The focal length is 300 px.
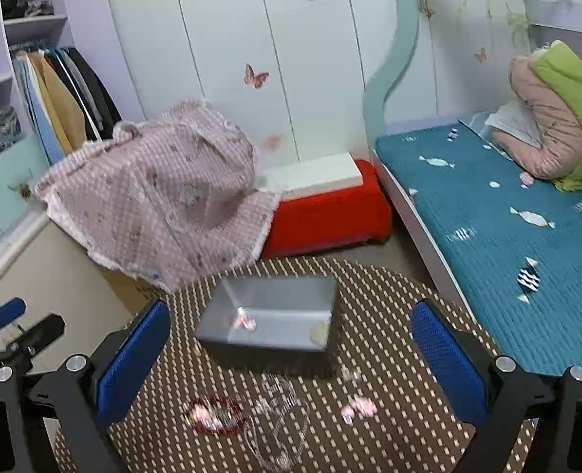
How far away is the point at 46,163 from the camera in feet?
2.90

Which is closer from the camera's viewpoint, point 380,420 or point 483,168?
point 380,420

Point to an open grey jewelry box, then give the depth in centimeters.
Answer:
(271,319), 37.4 centimeters

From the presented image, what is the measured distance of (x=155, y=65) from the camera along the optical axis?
1.22m

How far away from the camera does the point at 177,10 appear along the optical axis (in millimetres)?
1063

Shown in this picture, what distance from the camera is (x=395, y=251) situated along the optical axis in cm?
141.0

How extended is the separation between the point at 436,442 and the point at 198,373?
275 mm

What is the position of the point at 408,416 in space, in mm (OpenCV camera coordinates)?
(112, 174, 234)

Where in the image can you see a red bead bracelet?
(215, 416)

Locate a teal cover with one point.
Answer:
(558, 250)

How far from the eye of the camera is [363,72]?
128.5cm

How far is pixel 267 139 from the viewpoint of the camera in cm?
149.3

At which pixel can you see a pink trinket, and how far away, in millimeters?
(359, 409), 252 millimeters

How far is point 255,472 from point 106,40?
5.543 feet

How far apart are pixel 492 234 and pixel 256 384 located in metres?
0.80

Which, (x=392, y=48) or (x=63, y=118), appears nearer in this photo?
(x=63, y=118)

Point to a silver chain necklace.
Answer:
(278,431)

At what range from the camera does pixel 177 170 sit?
923mm

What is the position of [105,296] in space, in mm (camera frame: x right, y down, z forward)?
(-773, 262, 1069)

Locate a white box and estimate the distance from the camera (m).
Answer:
(316, 177), 1.367 m

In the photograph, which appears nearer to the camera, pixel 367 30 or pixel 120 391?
pixel 120 391

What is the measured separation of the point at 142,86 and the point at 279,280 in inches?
56.97

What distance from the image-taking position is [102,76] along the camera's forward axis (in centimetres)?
113.4
